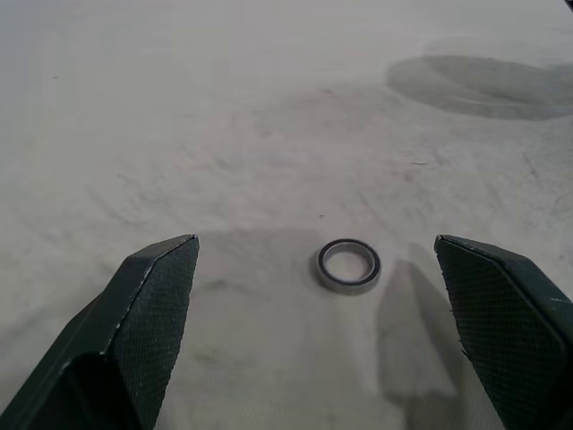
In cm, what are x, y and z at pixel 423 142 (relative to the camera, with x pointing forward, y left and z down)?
(17.4, -7.0, -3.6)

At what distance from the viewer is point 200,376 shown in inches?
3.66

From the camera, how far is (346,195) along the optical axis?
14.5cm

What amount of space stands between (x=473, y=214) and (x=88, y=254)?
0.472ft

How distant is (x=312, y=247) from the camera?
124 mm

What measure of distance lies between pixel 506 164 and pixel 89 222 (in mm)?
181

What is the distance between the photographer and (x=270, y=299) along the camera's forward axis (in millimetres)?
110

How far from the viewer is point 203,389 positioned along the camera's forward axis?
91mm

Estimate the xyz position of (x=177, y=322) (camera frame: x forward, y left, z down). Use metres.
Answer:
(0.089, 0.027, 0.027)

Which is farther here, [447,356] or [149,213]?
[149,213]

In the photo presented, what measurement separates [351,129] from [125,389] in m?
0.160

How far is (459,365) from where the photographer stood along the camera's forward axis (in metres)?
0.092

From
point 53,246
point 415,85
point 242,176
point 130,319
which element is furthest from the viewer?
point 415,85

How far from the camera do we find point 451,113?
195 millimetres

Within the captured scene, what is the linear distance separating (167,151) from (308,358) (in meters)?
0.125

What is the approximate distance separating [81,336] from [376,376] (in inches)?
2.78

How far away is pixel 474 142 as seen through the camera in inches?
6.77

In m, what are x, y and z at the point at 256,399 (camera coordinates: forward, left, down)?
(0.088, 0.007, 0.047)

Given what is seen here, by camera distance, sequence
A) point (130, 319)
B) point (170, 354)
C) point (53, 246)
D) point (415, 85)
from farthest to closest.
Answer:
point (415, 85) > point (53, 246) > point (170, 354) > point (130, 319)

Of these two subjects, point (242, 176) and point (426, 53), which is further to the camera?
point (426, 53)

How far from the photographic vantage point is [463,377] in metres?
0.090

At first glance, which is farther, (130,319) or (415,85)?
(415,85)
